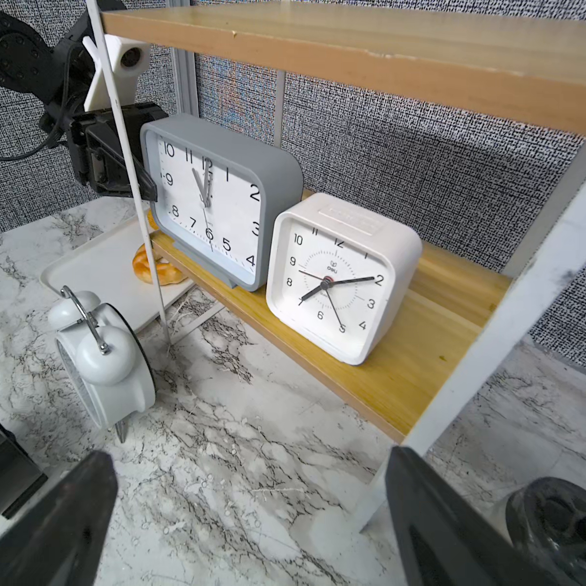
If the gripper were directly over the small white square clock near x=345, y=255 but should be over the grey rectangular clock near x=228, y=181, which way should it shift to correct the error, left or right?
A. right
B. left
=> B
If the camera were pointing due south, would the grey rectangular clock near x=228, y=181 be west or east of the small white square clock near x=345, y=255?
A. east
B. west
=> A
